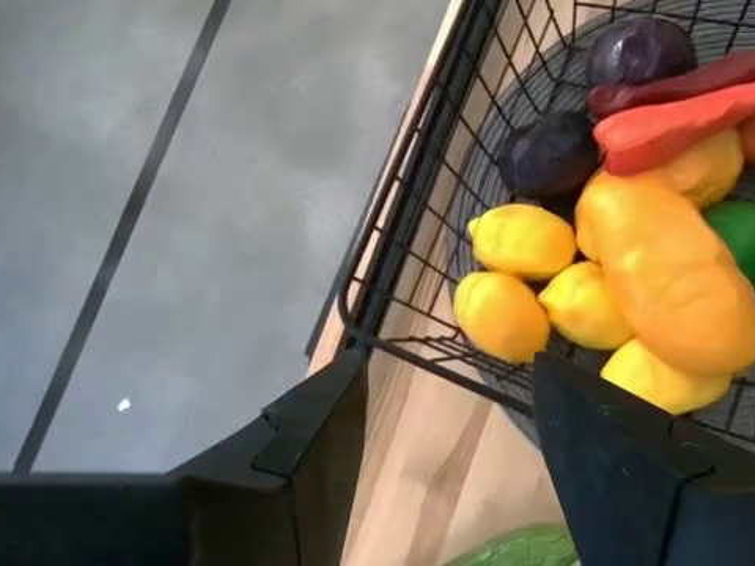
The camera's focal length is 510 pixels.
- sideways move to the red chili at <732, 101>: 15.6 cm right
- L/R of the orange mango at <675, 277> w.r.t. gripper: right
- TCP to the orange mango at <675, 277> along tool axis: 13.5 cm
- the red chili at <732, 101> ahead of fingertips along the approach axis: 18.5 cm
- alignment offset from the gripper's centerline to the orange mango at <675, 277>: 11.6 cm right and 2.3 cm down
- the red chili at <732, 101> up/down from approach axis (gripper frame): 5.7 cm up
